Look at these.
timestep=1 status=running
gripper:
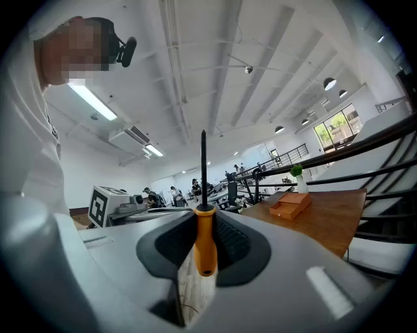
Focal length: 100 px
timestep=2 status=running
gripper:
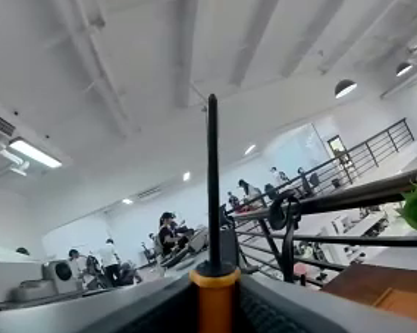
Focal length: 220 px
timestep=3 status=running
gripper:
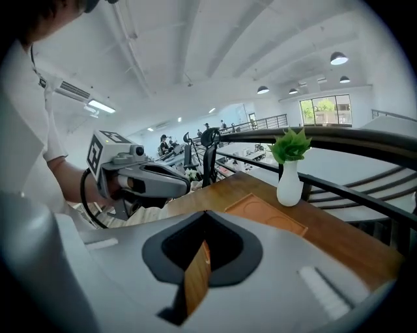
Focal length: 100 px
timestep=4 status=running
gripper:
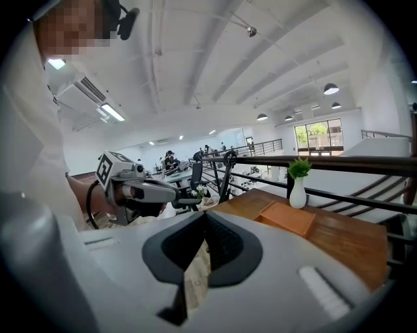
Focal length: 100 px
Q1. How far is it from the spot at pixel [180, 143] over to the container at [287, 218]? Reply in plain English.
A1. The distance of the spot at pixel [180, 143] from the container at [287, 218] is about 17.5 feet.

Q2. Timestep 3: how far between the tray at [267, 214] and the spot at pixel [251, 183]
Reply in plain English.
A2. The direct distance between the tray at [267, 214] and the spot at pixel [251, 183] works out to 1.0 feet.

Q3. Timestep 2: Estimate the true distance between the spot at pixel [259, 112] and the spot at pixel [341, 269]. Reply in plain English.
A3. Taking depth into account, the spot at pixel [259, 112] and the spot at pixel [341, 269] are 14.9 feet apart.

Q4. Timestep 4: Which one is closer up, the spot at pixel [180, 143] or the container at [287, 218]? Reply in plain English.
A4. The spot at pixel [180, 143] and the container at [287, 218] differ in depth, and the closer of them is the container at [287, 218].

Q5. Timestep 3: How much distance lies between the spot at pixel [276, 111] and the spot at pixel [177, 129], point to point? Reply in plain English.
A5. A string stretched from the spot at pixel [276, 111] to the spot at pixel [177, 129] would measure 20.0 feet.

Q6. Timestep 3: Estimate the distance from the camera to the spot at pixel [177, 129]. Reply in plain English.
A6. From the lens, the spot at pixel [177, 129] is about 15.5 feet away.

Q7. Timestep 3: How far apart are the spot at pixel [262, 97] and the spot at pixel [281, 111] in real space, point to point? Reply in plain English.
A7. Between the spot at pixel [262, 97] and the spot at pixel [281, 111], the distance is 5.5 feet.

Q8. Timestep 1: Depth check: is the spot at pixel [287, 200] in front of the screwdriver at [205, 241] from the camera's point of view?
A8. no

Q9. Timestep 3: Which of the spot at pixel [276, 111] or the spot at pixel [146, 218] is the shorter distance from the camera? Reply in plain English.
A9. In the depth comparison of the spot at pixel [276, 111] and the spot at pixel [146, 218], the closer one is the spot at pixel [146, 218].

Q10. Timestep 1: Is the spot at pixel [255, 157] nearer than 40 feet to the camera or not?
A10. yes

